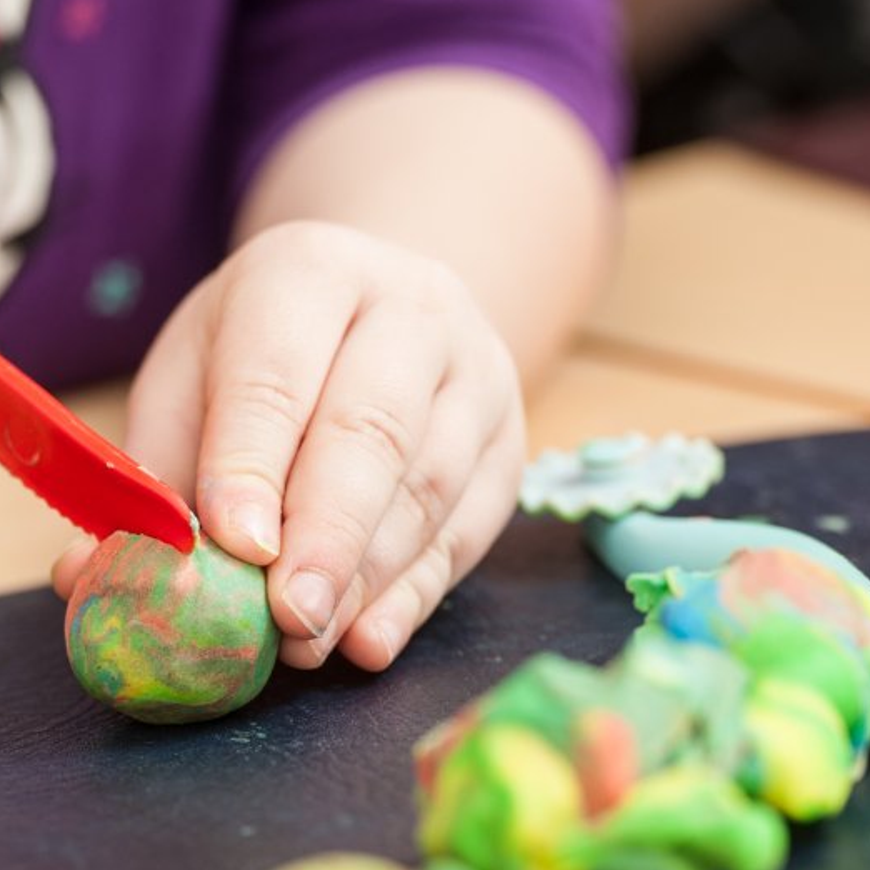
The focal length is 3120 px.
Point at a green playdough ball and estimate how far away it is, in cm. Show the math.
Location: (170, 629)
Edges: (67, 607), (277, 652)
Apparent size = √((277 − 67)² + (652 − 607)²) = 215 px
Real size ≈ 3.6 cm
Depth = focal length × real size / apparent size = 3120 × 3.6 / 215 = 52.2 cm
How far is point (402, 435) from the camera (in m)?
0.551
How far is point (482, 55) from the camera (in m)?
0.758
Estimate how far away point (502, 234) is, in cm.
70.1
